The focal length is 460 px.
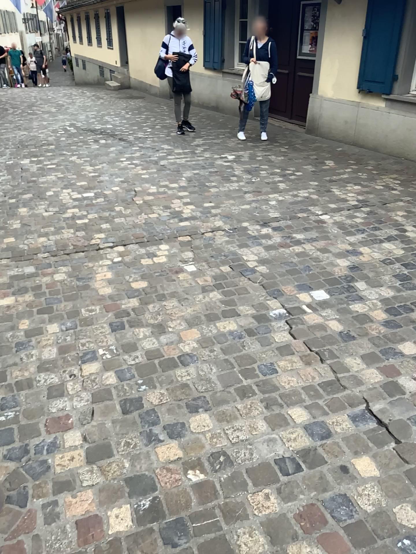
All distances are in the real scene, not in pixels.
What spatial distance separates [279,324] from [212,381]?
1.93 feet

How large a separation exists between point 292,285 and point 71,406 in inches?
59.9

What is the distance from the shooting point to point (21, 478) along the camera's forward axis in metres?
1.64

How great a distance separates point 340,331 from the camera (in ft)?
8.11

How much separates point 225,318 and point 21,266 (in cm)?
150

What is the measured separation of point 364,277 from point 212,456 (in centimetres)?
172

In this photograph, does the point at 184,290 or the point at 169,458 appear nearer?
the point at 169,458

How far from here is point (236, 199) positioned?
437 centimetres

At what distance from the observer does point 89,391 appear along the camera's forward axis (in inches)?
80.4

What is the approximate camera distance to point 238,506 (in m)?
1.55

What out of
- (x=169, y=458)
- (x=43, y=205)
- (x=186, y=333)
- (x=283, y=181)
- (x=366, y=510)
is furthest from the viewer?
(x=283, y=181)

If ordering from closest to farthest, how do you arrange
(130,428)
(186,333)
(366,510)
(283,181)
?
(366,510) → (130,428) → (186,333) → (283,181)

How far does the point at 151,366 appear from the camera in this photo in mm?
2203

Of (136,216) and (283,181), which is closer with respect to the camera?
(136,216)

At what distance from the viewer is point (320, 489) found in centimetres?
161

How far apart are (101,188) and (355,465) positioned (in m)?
3.75

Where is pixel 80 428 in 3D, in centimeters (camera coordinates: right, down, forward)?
(-51, 63, 185)

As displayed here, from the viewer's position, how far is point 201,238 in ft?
11.6

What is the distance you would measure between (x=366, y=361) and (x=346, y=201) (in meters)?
2.41

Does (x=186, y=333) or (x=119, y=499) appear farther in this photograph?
(x=186, y=333)

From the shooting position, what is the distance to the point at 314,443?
5.89 feet

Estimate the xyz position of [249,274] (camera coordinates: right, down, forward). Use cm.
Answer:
(27, 3, 300)

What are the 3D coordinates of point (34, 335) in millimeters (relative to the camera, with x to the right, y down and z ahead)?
(-904, 338, 2420)
